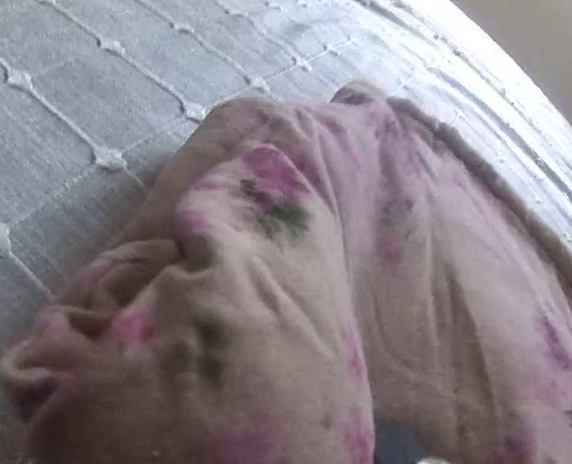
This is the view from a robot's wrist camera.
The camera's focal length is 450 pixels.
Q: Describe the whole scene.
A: A crumpled piece of fabric, possibly a garment, with a blurry pink, purple and green flower print lies on a pale grey surface. The surface is covered in cloth with a raised grid of lines and small white tufts. A plain area shows in the top right corner.
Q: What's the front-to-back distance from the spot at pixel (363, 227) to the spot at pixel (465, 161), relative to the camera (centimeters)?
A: 10.1
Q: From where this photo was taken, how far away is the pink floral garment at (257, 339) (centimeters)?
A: 7.6
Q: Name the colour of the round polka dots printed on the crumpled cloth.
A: No polka dots; it has a floral print.
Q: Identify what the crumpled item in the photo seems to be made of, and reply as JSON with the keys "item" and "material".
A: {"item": "crumpled item", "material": "soft woven or knit fabric"}
